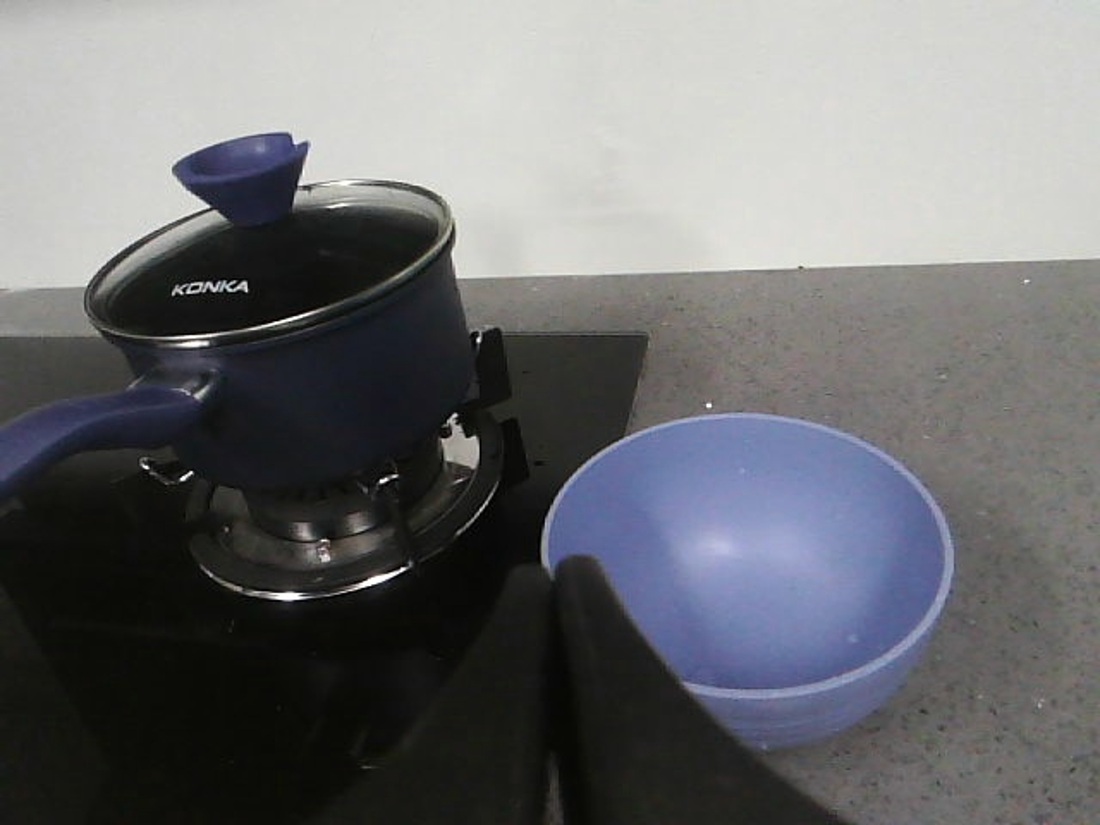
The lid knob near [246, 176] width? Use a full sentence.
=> The lid knob near [246, 176] has a width of 49 mm.
